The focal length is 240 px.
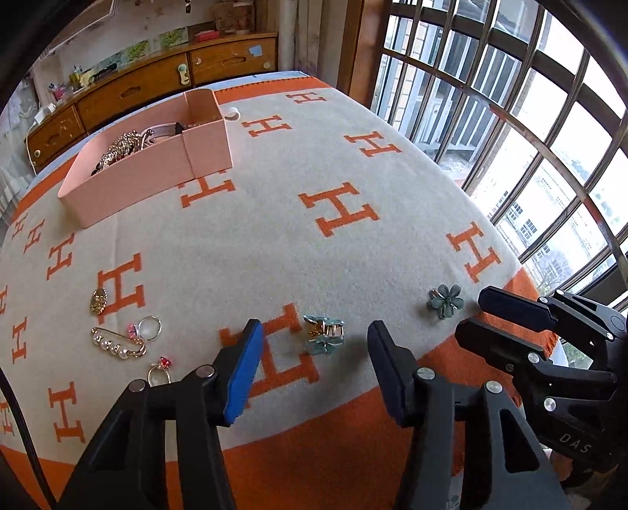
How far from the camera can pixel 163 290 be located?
132 millimetres

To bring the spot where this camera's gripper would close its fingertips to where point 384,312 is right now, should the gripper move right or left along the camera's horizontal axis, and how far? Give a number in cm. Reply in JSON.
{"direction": "right", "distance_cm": 4.2}

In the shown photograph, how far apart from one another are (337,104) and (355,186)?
0.601ft

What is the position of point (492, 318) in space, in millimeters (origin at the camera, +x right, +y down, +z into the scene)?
(128, 37, 134)

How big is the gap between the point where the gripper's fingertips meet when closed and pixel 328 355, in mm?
18

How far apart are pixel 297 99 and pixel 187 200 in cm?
22.7

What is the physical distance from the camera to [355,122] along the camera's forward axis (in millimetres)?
252

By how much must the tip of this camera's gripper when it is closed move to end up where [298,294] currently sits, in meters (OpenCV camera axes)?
(-0.008, -0.018, 0.007)

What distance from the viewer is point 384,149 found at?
224 mm

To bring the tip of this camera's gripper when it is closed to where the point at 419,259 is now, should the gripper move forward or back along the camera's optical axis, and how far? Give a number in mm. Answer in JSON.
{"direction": "forward", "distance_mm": 25}

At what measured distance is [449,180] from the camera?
0.208 m

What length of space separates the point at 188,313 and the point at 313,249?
3.41 inches

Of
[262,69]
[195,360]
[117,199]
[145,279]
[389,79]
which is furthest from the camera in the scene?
[262,69]

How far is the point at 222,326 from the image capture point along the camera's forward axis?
12.5 cm

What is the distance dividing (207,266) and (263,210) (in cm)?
5.7

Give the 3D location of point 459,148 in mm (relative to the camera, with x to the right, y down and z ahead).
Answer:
(990, -795, 1268)

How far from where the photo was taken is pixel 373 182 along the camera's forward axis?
0.193 metres

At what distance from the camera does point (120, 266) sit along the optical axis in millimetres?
137

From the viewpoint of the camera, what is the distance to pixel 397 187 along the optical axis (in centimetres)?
19.3

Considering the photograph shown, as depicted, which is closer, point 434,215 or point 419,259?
point 419,259

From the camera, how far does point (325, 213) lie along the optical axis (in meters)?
0.170

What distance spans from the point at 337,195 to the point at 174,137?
137mm

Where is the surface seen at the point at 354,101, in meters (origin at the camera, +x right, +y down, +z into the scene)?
(0.062, -0.240, 0.291)

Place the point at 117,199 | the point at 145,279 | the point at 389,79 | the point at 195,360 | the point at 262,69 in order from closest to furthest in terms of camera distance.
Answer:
the point at 195,360, the point at 145,279, the point at 117,199, the point at 389,79, the point at 262,69

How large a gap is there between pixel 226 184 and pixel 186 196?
1.40 inches

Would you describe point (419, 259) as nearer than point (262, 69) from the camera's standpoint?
Yes

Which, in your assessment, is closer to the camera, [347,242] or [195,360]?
[195,360]
